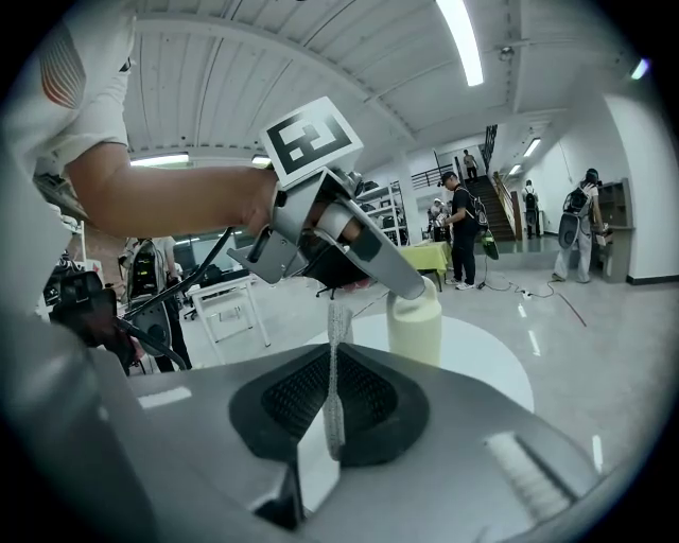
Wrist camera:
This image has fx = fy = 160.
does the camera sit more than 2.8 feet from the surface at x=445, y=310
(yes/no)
yes
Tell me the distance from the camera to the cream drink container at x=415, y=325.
approximately 0.5 feet
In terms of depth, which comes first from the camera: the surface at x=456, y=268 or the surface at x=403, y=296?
the surface at x=403, y=296
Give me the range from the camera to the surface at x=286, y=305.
approximately 9.0 feet
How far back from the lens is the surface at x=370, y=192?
approximately 10.5 feet
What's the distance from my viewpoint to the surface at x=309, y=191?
approximately 0.3 feet
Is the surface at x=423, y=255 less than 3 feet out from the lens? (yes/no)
no
